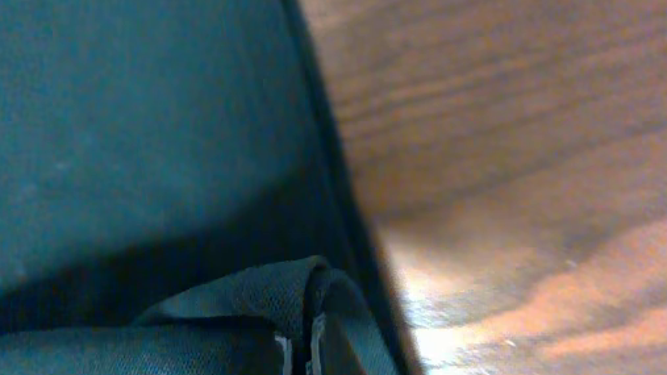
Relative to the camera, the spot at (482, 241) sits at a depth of thirteen centimetres.
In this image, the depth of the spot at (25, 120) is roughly fifteen centimetres.
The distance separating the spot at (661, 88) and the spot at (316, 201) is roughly ten centimetres.
